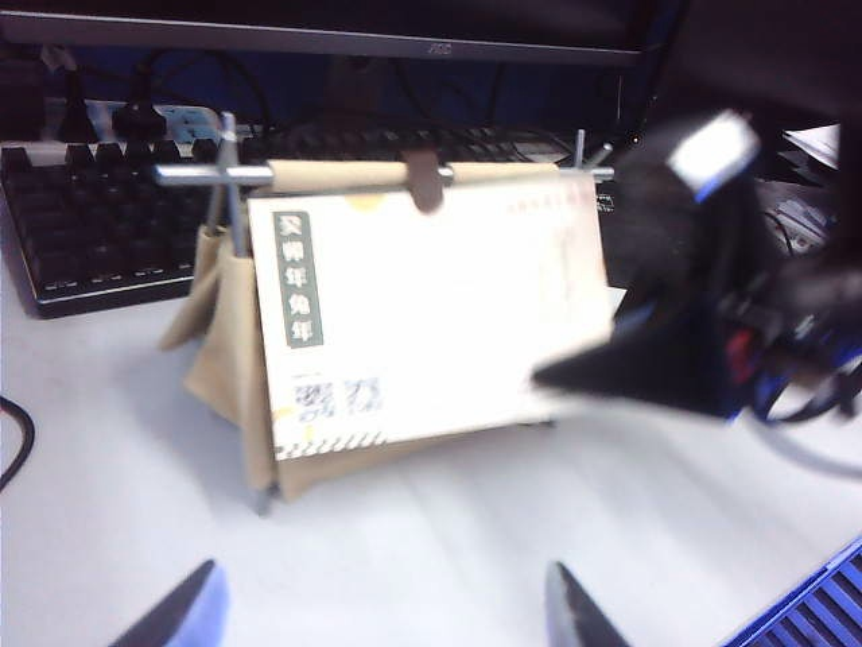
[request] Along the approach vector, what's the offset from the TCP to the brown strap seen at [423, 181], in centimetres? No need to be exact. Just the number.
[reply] 19
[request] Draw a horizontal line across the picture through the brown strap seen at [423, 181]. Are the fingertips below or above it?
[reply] below
